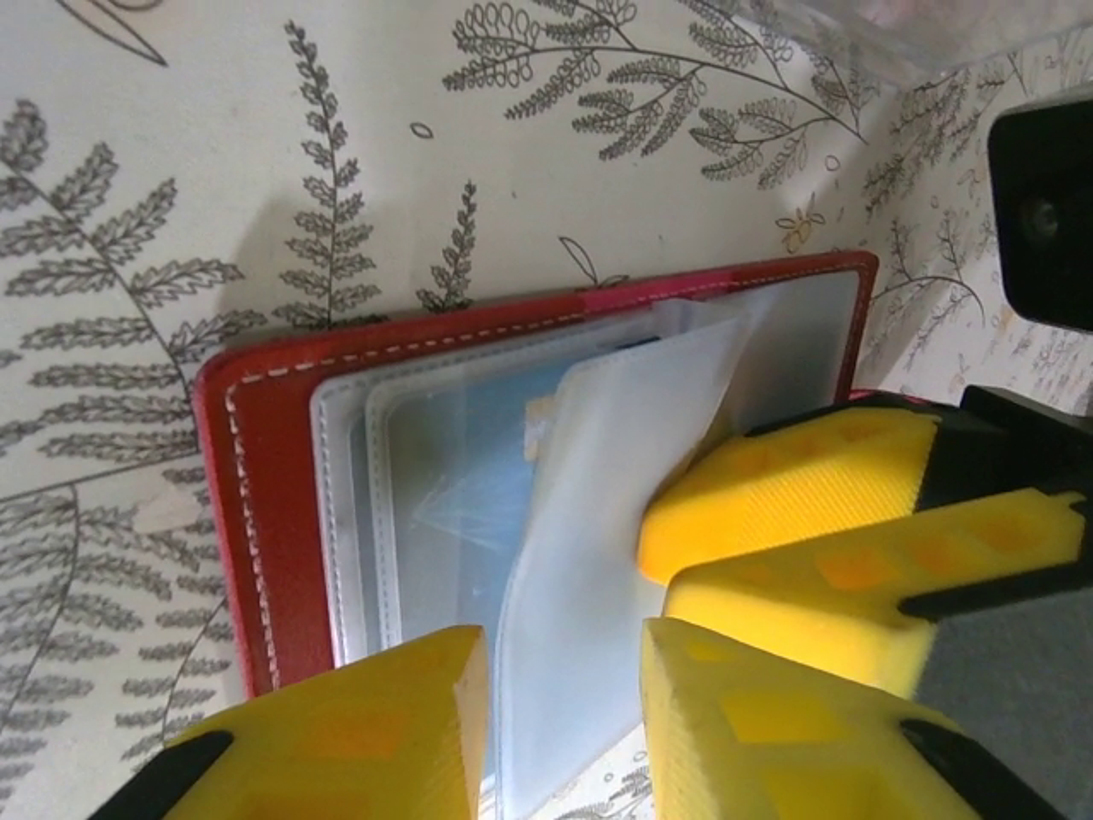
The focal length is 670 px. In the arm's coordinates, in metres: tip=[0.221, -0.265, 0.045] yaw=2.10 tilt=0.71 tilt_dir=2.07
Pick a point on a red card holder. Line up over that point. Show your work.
Red card holder: pixel (257, 392)
Going straight down, the gripper lands at: (469, 571)
Gap right in the picture ≈ -0.025 m
Gap up in the picture ≈ 0.040 m
Picture right, in the arm's axes = (cos(yaw), sin(yaw)) = (cos(2.10), sin(2.10)) = (-0.505, 0.863)
Picture up, in the arm's axes = (-sin(yaw), cos(yaw)) = (-0.863, -0.505)
Move = gap right * picture right + gap up * picture up = -0.025 * (-0.505, 0.863) + 0.040 * (-0.863, -0.505) = (-0.022, -0.042) m
Target = tip + move = (0.221, -0.265) + (-0.022, -0.042) = (0.199, -0.307) m
Distance to move = sqrt((-0.022)^2 + (-0.042)^2) = 0.047 m
Lined up to begin with (within 0.02 m)? 0.047 >= 0.02, so no
